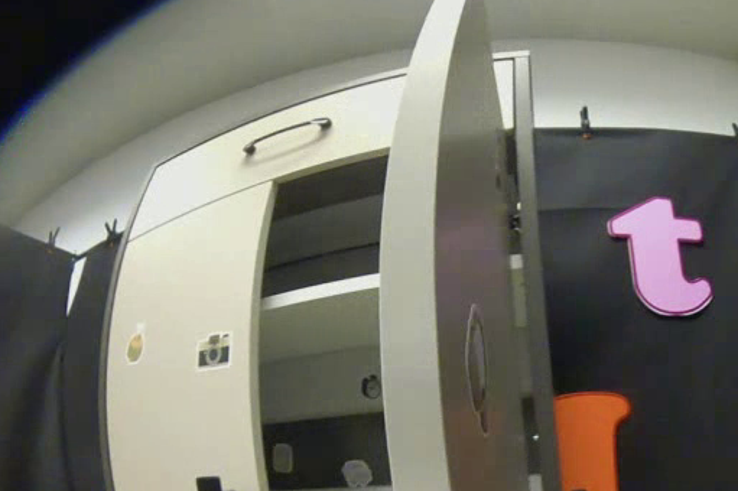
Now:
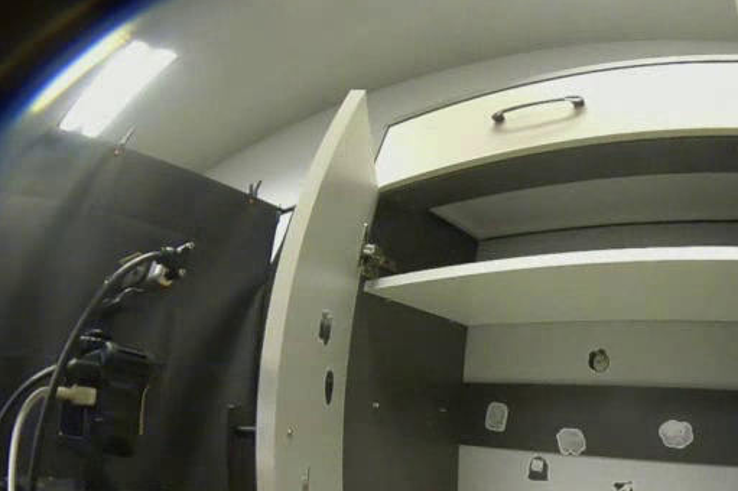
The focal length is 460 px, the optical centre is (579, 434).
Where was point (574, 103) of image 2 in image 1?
[321, 125]
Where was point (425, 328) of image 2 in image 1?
hidden
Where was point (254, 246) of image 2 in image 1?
[54, 296]
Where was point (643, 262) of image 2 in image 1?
[366, 290]
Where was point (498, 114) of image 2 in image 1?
[250, 145]
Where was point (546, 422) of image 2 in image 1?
[330, 453]
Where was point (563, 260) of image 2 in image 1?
[295, 297]
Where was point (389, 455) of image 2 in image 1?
out of view
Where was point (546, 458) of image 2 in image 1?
out of view
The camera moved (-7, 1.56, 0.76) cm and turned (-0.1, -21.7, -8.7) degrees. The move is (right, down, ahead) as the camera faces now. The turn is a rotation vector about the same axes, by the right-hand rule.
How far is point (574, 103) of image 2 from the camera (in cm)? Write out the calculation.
Same point in image 1: (321, 125)
Lens distortion: too large to triangulate
Depth ≈ 38.3 cm
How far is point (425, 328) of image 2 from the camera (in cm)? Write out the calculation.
Same point in image 1: hidden, so can't triangulate
Depth ≈ 63.6 cm
